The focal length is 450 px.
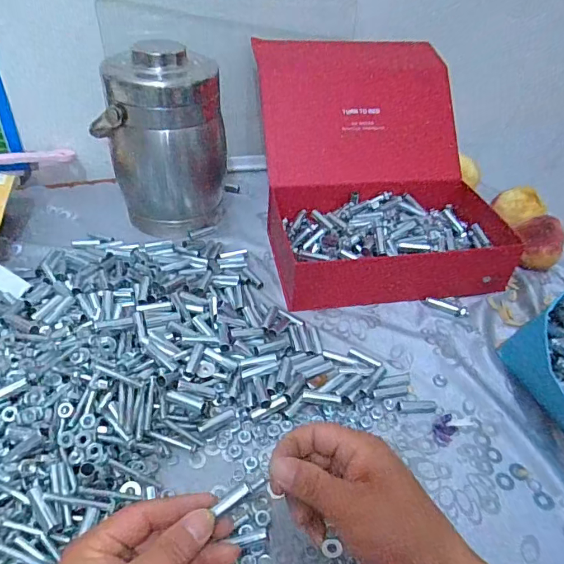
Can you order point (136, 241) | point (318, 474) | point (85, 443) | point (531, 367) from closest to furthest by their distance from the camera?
1. point (318, 474)
2. point (85, 443)
3. point (531, 367)
4. point (136, 241)

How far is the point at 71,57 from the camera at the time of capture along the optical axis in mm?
676

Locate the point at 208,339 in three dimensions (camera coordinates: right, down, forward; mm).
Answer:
(-80, 63, 478)

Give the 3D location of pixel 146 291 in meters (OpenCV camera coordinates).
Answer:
(-0.160, 0.012, 0.520)

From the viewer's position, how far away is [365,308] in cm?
57.6

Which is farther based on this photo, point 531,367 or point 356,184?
point 356,184

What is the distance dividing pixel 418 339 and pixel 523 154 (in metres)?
0.789

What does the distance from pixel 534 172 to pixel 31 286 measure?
1097 mm

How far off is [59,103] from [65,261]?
289 millimetres

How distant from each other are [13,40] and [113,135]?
0.223m

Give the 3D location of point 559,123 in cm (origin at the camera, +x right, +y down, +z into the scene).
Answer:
(59.0, -33.5, 98.2)

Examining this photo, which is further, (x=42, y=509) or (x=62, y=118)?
(x=62, y=118)

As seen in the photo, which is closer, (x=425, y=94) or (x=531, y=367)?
(x=531, y=367)

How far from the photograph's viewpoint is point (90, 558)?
0.253 metres

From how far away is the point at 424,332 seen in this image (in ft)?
1.797

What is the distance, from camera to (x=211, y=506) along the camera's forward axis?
29.2 centimetres

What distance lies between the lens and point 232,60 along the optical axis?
0.774 m

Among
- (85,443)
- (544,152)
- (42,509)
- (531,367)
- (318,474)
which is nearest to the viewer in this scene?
(318,474)

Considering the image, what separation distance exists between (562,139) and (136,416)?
3.395ft

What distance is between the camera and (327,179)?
673mm

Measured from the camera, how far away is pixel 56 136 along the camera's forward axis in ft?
2.409

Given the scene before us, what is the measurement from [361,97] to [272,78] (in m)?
0.139

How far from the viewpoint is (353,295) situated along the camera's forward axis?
0.578 m
